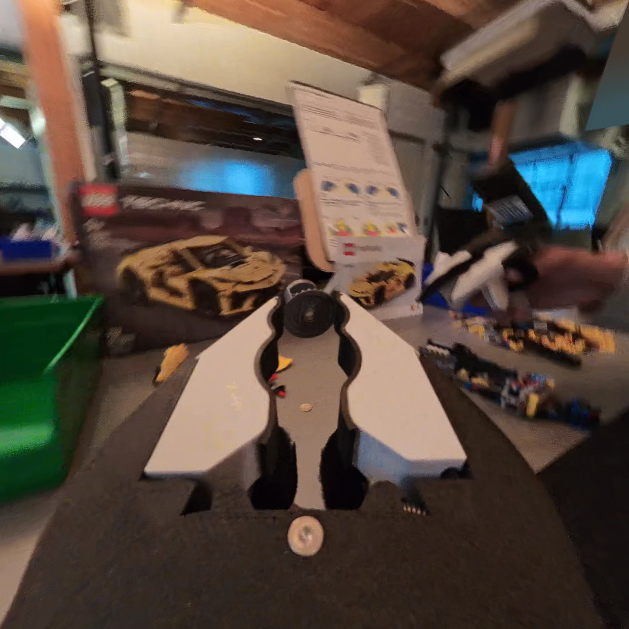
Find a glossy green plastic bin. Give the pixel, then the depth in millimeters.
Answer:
[12, 387], 383 millimeters

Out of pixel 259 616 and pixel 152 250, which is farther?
pixel 152 250

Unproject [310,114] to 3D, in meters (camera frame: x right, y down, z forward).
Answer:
(-0.011, -0.469, 0.727)

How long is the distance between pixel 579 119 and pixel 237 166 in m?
5.292

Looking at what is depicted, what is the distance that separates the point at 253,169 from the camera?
14.665ft

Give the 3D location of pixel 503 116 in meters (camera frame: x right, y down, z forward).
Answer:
(2.474, -2.587, 4.067)

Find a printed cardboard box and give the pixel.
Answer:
(195, 255)

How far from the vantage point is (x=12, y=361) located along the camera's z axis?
40.6 cm

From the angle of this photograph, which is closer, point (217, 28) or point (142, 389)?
point (142, 389)

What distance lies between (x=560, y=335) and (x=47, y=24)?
2.998 m

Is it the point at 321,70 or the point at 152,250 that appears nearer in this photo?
the point at 152,250

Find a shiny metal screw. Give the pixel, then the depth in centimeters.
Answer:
(305,536), 5.0 centimeters

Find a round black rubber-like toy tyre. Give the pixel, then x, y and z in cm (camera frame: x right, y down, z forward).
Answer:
[308,313], at (-0.3, 0.0, 15.4)

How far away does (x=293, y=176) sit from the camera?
186.52 inches

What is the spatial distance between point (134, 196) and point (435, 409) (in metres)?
0.533

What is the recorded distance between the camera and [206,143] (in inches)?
162.89

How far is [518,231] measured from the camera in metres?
0.355

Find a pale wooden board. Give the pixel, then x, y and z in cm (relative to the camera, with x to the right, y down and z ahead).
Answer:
[314,226], at (0.0, -19.2, 66.8)

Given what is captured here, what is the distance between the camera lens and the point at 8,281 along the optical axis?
4.908ft

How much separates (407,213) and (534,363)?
49.2cm

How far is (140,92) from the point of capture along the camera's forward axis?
138.88 inches

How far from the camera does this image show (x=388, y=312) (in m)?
0.724
